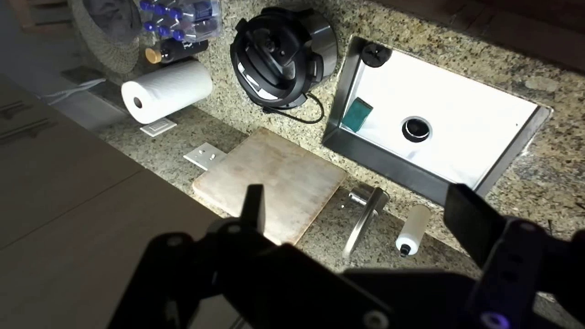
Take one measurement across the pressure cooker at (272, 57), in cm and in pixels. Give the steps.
Actual size: about 27.5 cm
Endpoints: (230, 56), (336, 60)
Apparent size = sqrt((336 - 230)^2 + (60 - 56)^2) = 106 px
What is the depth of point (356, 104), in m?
1.15
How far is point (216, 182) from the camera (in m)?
1.05
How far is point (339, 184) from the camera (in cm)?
112.8
